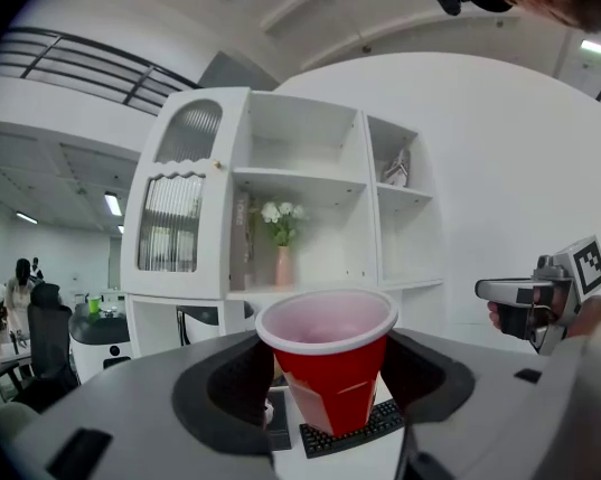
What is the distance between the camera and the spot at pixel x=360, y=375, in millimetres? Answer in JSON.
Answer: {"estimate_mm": 75}
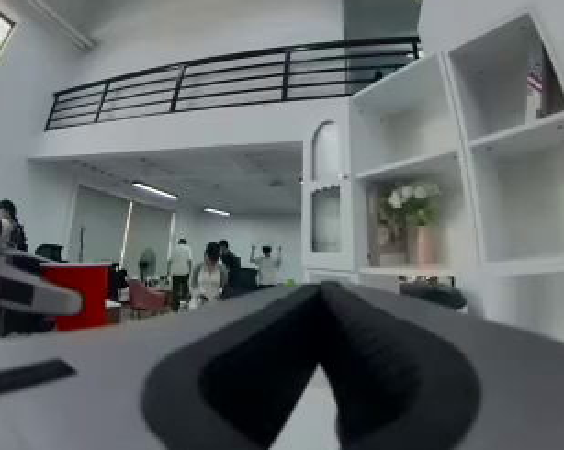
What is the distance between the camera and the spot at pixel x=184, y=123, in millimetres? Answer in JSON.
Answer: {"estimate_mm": 3034}
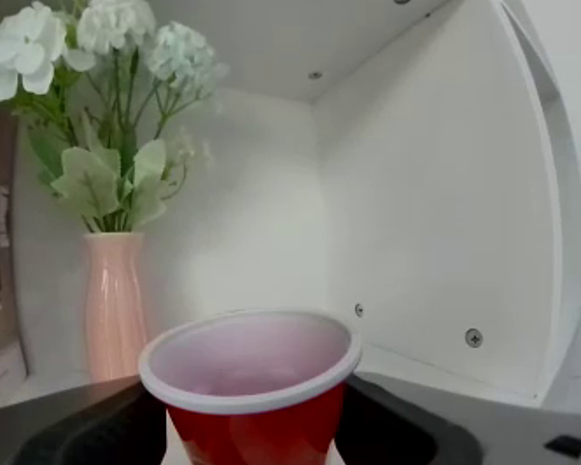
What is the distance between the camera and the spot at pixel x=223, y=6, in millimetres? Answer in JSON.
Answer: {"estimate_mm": 168}
